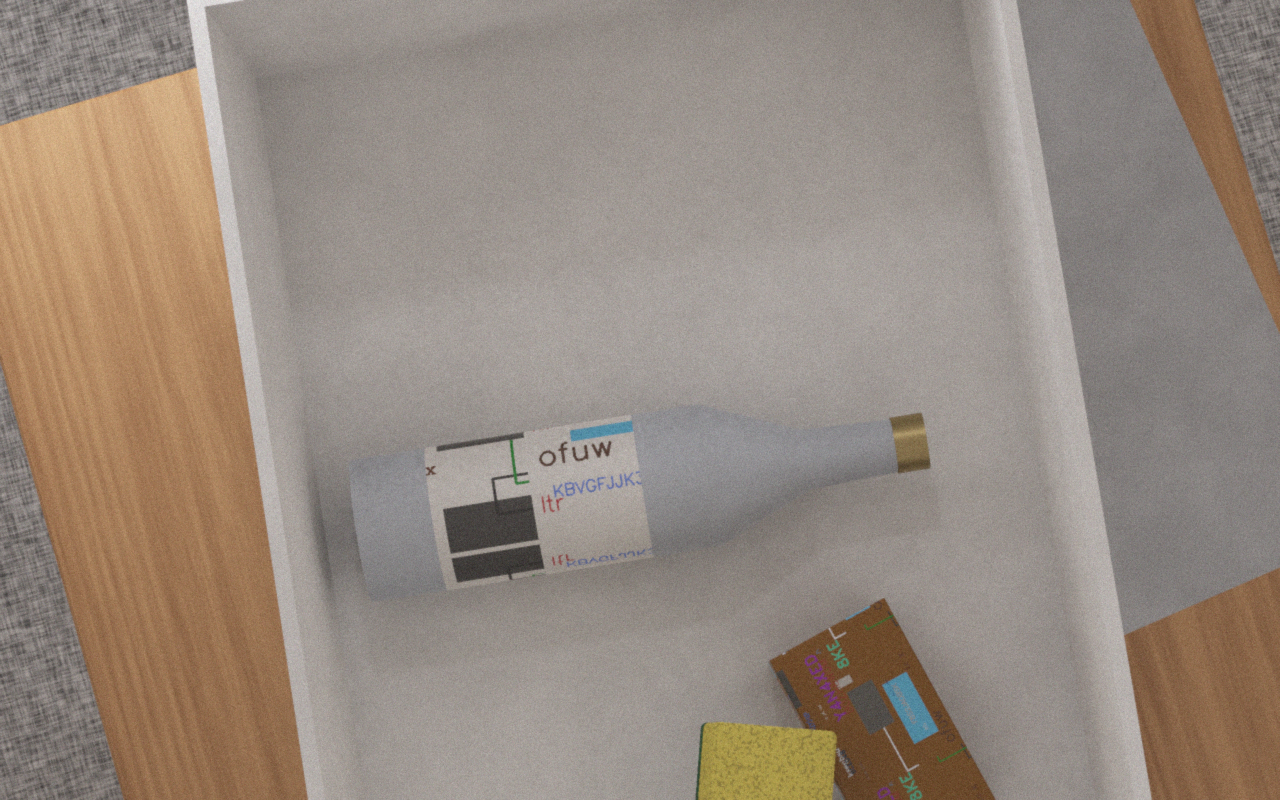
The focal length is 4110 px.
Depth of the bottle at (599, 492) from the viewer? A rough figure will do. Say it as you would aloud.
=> Two hundred thirteen centimetres.
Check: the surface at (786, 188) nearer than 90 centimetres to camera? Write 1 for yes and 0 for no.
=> 0
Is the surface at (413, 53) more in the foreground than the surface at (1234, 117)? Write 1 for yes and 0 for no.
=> 1
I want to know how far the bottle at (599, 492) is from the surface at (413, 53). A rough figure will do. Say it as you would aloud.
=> Twenty-seven centimetres.
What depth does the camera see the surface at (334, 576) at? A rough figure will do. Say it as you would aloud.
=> Two hundred twenty centimetres.
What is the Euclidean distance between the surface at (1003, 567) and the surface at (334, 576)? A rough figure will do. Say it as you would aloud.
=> Thirty-six centimetres.
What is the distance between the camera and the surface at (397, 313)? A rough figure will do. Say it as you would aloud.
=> Two hundred twenty-one centimetres.
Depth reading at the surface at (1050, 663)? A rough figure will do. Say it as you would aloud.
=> Two hundred nineteen centimetres.
